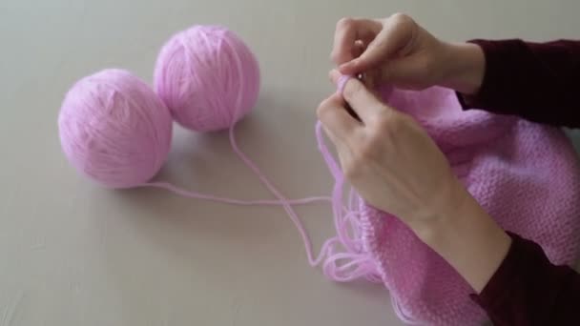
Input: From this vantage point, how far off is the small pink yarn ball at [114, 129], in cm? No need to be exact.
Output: 60 cm
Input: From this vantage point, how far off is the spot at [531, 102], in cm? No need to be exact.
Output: 61 cm
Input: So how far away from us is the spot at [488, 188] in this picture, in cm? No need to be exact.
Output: 60 cm
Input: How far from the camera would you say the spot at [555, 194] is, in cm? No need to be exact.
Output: 60 cm
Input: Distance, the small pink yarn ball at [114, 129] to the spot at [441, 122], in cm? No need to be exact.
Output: 24 cm
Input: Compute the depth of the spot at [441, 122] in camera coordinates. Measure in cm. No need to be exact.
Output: 64 cm
